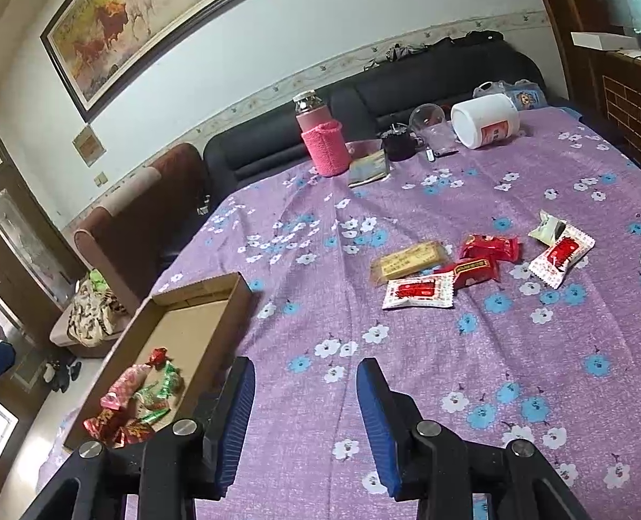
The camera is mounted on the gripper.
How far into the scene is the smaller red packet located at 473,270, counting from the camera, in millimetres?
289 millimetres from the camera.
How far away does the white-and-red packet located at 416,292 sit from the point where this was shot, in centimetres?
About 30.7 centimetres from the camera.
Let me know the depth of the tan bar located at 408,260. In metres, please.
Depth: 0.350 metres.
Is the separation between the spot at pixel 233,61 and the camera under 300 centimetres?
Yes.
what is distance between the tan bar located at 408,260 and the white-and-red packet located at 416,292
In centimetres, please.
5.3 centimetres
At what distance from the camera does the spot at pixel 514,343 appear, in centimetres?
About 22.7 centimetres.
